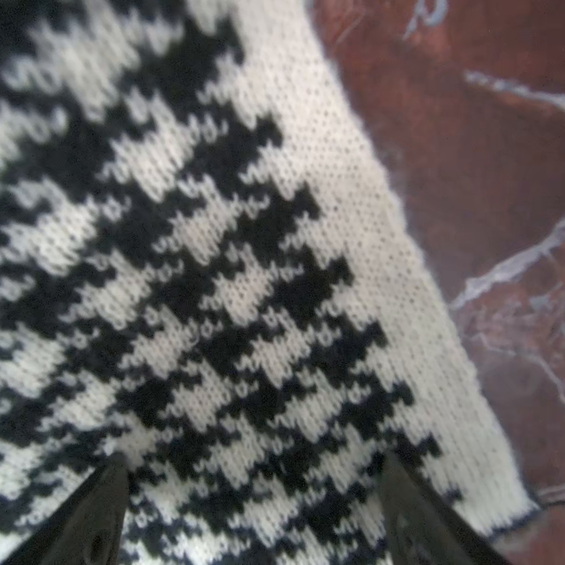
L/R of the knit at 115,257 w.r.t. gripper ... left
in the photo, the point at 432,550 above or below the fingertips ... below
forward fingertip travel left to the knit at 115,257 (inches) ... 0.3
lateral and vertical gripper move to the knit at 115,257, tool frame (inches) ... 1.3 to the left, 2.3 up
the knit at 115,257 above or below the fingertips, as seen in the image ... above
